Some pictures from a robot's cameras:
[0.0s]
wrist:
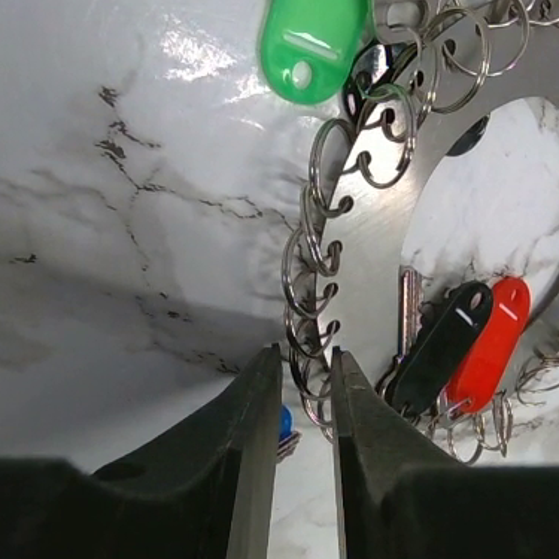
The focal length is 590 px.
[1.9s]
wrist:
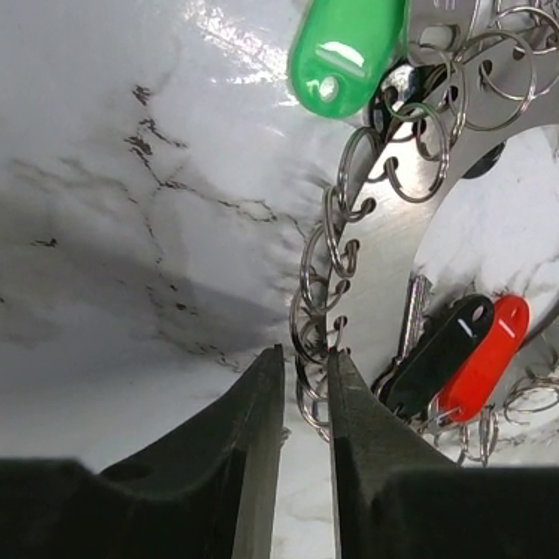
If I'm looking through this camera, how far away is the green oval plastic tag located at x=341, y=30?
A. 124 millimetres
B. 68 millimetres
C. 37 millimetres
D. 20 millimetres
A. 124 millimetres
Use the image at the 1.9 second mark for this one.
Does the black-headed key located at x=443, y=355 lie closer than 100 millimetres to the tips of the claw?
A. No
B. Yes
B. Yes
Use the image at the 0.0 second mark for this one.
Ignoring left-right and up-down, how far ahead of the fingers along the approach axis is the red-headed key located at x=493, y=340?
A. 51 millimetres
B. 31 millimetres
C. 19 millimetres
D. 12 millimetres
B. 31 millimetres
